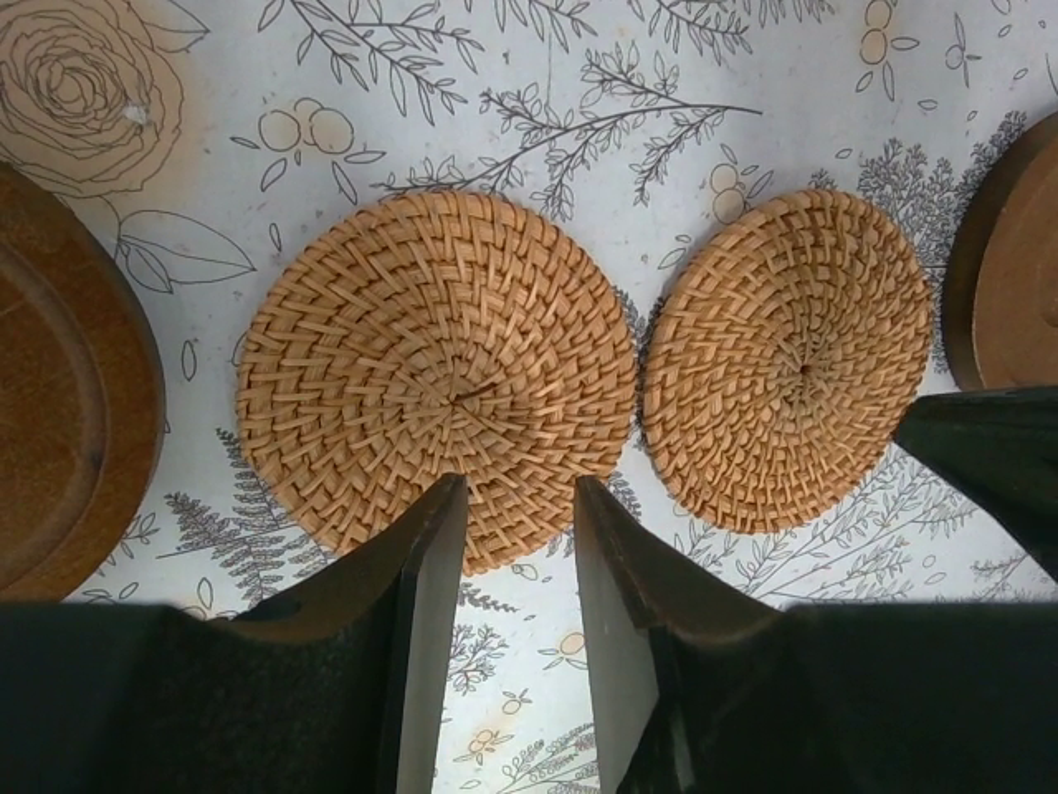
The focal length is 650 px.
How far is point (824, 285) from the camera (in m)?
0.189
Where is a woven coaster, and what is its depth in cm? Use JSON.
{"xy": [787, 354], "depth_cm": 19.2}
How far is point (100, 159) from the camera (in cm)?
12.4
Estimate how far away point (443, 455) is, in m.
0.162
